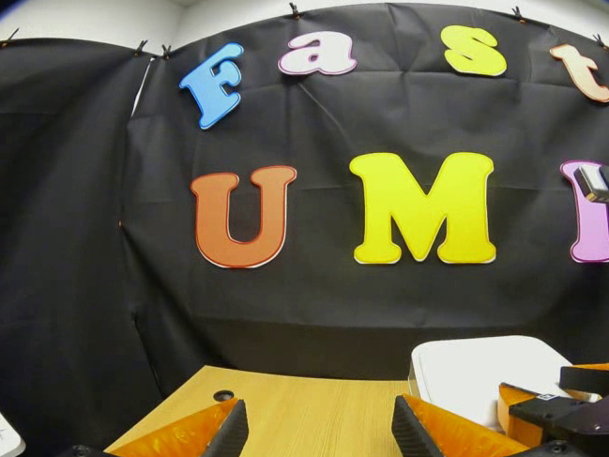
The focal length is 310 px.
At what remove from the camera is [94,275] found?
664 millimetres

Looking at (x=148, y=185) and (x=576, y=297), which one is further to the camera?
(x=148, y=185)

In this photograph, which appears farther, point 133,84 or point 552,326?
point 133,84

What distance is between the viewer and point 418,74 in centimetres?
66.5

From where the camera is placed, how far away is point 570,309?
0.52 meters

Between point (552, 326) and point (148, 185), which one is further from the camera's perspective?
point (148, 185)

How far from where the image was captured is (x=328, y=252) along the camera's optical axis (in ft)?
2.31

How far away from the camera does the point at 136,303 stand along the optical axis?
76.2 centimetres

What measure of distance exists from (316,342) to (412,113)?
692 mm

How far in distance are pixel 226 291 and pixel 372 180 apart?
484 mm

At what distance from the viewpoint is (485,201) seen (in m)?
0.63

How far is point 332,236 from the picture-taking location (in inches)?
27.87

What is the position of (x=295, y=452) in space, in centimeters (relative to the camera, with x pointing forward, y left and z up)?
(37.4, 2.5, -42.6)

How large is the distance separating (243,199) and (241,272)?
21.3 centimetres

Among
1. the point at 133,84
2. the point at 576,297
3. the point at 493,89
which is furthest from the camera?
the point at 133,84

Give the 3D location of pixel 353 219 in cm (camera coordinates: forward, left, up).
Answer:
(70.0, -11.4, 2.7)

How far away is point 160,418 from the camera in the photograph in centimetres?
44.9

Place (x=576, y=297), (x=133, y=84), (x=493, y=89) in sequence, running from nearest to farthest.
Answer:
(x=576, y=297)
(x=493, y=89)
(x=133, y=84)

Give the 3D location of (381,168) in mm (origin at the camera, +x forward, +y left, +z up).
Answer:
(689, -179, 167)

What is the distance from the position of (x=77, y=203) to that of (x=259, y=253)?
0.54 meters

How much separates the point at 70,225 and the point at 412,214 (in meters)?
0.86

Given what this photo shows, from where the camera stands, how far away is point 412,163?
2.212ft

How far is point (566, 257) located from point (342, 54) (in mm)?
845
